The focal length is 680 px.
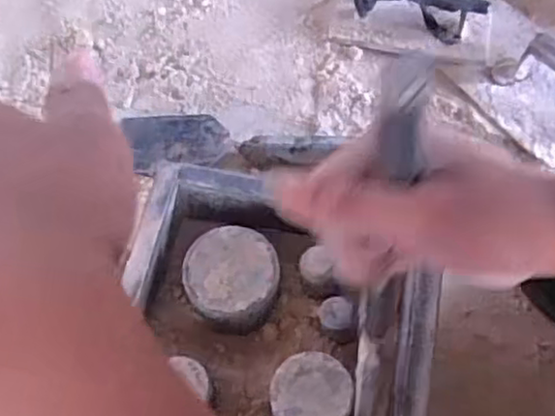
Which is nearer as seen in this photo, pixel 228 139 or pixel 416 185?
pixel 416 185

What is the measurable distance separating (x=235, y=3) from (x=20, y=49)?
0.255 metres

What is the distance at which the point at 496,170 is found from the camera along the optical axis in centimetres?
28.5

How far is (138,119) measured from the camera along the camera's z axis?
2.364 feet

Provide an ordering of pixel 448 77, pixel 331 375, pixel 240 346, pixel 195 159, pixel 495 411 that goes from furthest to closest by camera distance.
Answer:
pixel 448 77
pixel 195 159
pixel 495 411
pixel 240 346
pixel 331 375

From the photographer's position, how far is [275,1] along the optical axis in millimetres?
823

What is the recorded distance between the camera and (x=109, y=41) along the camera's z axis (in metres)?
0.774

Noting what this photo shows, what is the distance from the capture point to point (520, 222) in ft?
0.907

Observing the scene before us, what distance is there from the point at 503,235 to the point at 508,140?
0.490 m

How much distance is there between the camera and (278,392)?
48.8 cm

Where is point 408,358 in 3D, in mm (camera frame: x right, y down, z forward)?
(94, 108, 497)

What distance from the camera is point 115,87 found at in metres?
0.738

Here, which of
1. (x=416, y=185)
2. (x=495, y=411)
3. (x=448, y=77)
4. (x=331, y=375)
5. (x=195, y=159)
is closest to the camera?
(x=416, y=185)

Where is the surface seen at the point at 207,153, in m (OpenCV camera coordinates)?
(-0.071, -0.055, 0.689)

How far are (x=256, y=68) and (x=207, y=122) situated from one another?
10.8 centimetres

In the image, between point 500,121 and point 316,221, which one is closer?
point 316,221

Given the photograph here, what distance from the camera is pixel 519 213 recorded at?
0.278 meters

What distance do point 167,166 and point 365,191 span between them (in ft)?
1.030

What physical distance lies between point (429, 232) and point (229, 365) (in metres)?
0.298

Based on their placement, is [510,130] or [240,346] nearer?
[240,346]

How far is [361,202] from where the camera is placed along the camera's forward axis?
0.278 metres

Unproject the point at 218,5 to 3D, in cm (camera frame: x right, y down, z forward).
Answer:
(-7.0, -24.2, 80.8)
